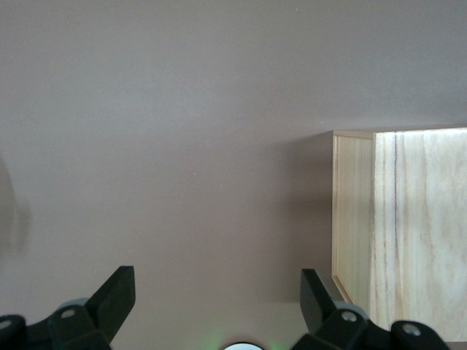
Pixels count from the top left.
Q1. What is the remaining forward travel for the fingers to reach the block near [399, 180] in millimetres? Number only.
A1. 258

Q2. Left or right of the gripper: the block near [399, 180]?
A2. right

